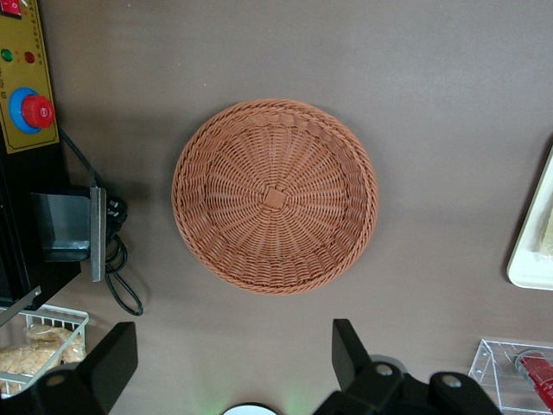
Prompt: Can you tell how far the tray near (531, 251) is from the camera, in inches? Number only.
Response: 20.9

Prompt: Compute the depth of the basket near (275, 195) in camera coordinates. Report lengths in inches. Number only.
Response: 20.0

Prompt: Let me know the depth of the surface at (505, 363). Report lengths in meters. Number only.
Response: 0.616

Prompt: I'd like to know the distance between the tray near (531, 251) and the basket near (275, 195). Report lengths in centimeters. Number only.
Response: 41.8

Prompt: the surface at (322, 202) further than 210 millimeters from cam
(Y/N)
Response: Y

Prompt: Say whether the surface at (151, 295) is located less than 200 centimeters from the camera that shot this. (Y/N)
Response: Y

